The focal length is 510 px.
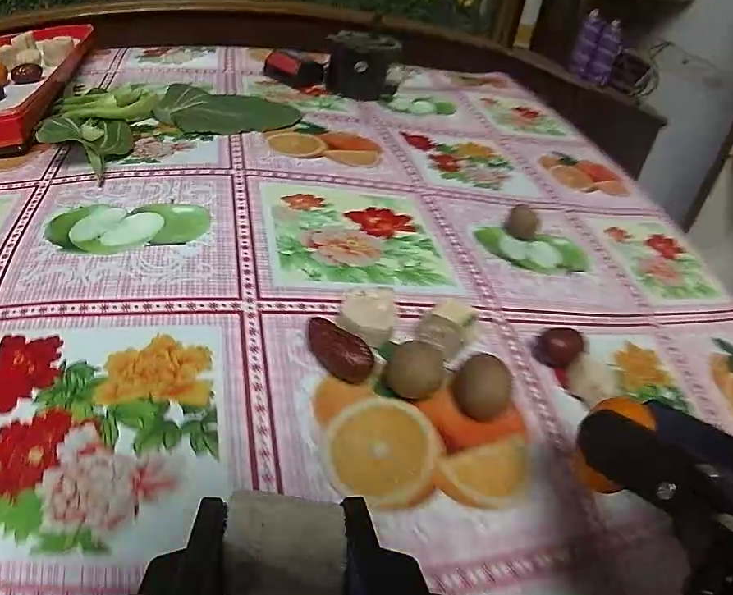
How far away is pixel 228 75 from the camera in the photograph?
1.446 feet

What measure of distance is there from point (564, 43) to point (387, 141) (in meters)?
1.219

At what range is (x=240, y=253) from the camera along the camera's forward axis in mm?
222

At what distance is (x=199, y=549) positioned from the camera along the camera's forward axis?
0.269 feet

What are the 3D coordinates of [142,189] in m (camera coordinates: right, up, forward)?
(-0.117, 0.061, 0.249)

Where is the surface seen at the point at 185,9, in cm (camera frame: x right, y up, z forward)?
(-34.8, 63.2, 90.7)

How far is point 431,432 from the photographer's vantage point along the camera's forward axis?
17.2 centimetres

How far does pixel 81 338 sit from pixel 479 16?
4.343 ft

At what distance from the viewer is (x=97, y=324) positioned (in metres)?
0.172

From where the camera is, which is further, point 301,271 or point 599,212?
point 599,212

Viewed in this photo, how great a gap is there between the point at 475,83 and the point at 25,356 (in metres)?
0.548

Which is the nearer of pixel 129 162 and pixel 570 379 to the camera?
pixel 570 379

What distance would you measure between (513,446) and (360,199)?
6.58 inches

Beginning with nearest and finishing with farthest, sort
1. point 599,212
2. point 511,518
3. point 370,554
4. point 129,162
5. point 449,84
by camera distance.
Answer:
point 370,554 < point 511,518 < point 129,162 < point 599,212 < point 449,84

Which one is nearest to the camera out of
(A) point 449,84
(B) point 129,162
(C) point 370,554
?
(C) point 370,554

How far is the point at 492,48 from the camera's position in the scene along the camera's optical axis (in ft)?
3.832

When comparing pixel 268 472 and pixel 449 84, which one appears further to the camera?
pixel 449 84

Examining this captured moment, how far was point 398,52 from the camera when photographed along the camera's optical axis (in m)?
0.420

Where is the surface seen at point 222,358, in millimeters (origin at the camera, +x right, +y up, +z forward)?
(-51, -21, 173)

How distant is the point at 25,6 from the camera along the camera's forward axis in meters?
0.800

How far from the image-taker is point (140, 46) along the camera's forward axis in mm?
922

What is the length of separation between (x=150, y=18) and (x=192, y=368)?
1.036 m

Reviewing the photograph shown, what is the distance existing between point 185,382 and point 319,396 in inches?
1.84
